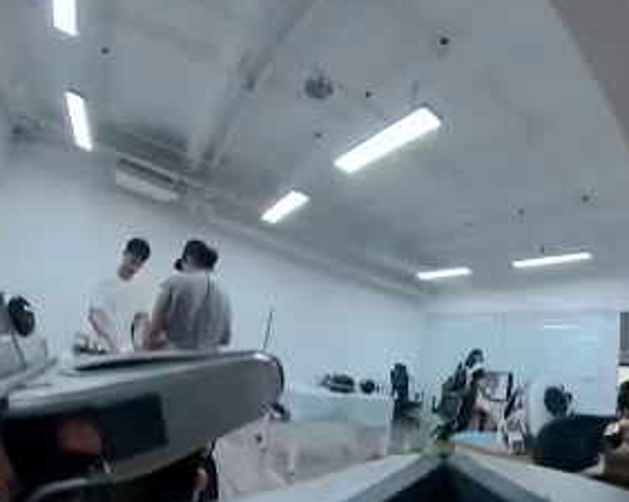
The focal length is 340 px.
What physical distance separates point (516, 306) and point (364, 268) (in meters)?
3.018

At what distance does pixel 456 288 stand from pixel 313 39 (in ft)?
17.173

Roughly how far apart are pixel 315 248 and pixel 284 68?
11.541ft

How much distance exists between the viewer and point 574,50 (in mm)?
2001

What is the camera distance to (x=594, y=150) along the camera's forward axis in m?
2.772

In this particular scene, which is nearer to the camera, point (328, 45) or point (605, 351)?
point (328, 45)

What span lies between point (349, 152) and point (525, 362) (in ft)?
14.889

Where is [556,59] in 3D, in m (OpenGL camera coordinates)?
(1.840, 1.706, -2.154)

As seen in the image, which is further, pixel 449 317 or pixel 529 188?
pixel 449 317

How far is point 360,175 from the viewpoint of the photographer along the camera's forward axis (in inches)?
196.46

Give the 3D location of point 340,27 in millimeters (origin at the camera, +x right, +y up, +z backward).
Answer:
(102, 1951, -2804)

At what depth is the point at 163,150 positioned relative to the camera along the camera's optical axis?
532.7 cm

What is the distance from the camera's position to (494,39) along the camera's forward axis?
7.541 feet

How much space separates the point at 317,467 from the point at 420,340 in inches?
160.06

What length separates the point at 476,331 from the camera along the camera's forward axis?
5.622m

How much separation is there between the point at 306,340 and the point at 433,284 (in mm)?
2757

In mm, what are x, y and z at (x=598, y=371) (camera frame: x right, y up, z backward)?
(4230, -1845, -3688)

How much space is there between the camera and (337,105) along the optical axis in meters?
3.789

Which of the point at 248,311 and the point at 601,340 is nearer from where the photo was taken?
the point at 601,340

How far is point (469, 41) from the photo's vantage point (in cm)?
242.3

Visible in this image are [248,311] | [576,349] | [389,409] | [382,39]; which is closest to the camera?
[382,39]

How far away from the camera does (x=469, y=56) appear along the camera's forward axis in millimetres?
2560

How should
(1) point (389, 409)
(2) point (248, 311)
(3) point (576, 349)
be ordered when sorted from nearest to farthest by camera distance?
(1) point (389, 409) → (3) point (576, 349) → (2) point (248, 311)
